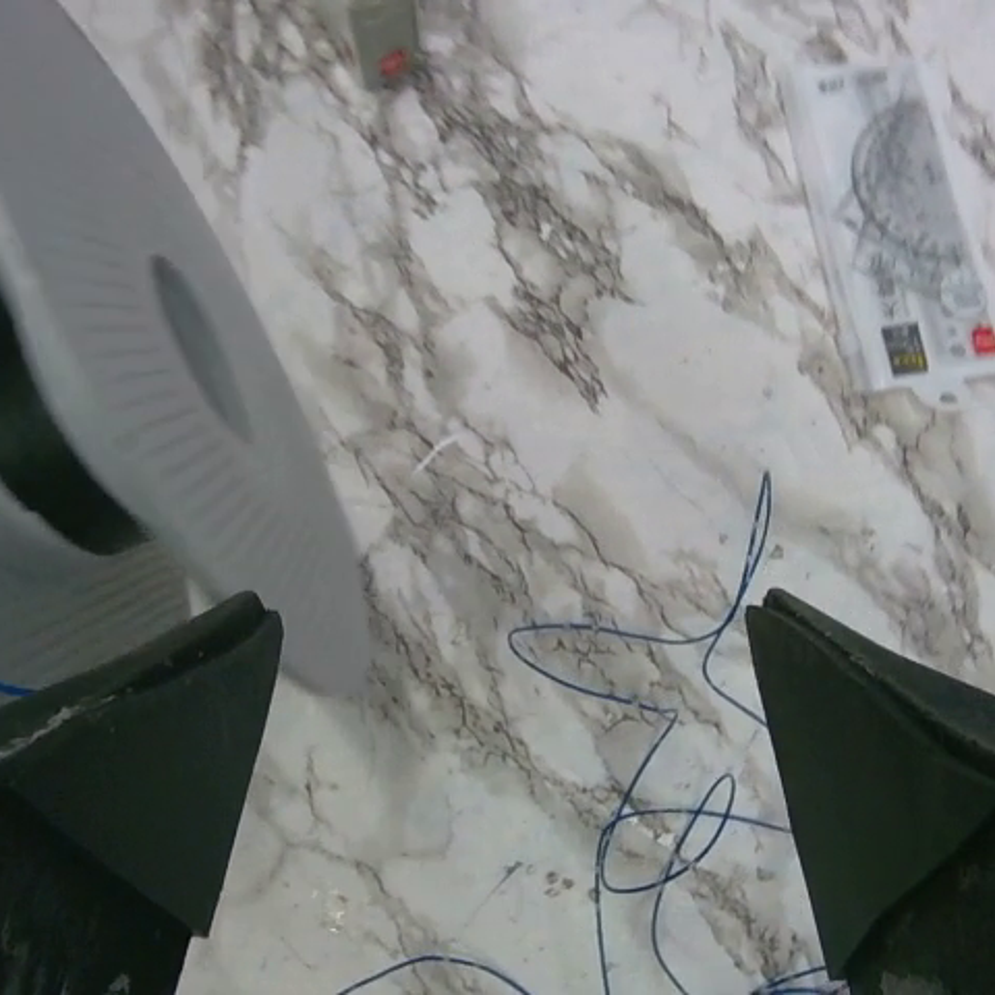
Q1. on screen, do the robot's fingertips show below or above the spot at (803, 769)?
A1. In the photo, the robot's fingertips are above the spot at (803, 769).

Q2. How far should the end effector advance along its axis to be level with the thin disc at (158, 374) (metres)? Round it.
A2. Approximately 0.04 metres.

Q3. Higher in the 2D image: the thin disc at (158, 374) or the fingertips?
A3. In the 2D image, the thin disc at (158, 374) appears higher than the fingertips.

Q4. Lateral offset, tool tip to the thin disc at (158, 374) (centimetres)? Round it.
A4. Looks like 7 centimetres left.

